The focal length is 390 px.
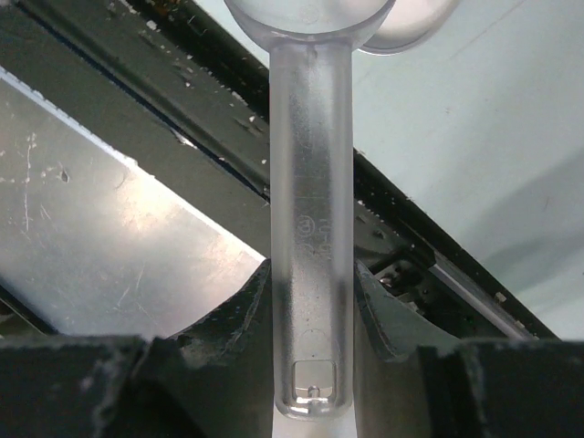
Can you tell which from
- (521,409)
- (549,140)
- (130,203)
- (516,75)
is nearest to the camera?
(521,409)

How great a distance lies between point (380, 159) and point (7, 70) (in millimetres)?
312

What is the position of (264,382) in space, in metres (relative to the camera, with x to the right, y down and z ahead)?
(-0.007, 0.040, 0.096)

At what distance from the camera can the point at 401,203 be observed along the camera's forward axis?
13.97 inches

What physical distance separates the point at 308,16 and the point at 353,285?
7.8 centimetres

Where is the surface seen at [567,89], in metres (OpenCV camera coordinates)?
(0.189, -0.089, 0.257)

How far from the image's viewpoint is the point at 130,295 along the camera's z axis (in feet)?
1.60

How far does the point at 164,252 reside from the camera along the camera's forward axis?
1.411ft

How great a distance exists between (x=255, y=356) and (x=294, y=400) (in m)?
0.05

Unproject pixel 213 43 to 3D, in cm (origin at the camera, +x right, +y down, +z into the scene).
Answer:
(-5.8, -13.1, 29.6)

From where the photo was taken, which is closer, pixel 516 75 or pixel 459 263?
pixel 516 75

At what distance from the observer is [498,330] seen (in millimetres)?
409

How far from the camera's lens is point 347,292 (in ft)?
0.40

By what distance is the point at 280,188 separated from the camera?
0.383 feet

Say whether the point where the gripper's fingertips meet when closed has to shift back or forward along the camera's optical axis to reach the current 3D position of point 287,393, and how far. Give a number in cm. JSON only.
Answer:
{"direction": "back", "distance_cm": 2.6}

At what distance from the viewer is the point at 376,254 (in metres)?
0.38

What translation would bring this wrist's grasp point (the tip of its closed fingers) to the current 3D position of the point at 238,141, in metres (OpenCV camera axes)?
(-0.052, -0.082, 0.182)

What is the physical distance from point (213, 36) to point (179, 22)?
25mm

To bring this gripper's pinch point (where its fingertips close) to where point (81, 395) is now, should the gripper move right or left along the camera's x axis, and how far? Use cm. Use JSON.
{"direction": "left", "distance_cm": 2.6}

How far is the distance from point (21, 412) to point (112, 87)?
33.4 centimetres

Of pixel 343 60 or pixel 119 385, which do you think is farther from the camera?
pixel 343 60

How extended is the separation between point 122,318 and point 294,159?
0.49 metres

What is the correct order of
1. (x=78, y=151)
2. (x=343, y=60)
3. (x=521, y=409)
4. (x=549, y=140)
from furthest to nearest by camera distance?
(x=78, y=151)
(x=549, y=140)
(x=343, y=60)
(x=521, y=409)

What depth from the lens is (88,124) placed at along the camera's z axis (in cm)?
34.7

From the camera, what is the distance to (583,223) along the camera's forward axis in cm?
31.5

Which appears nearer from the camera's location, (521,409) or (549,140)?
(521,409)

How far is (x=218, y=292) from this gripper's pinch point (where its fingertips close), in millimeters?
324
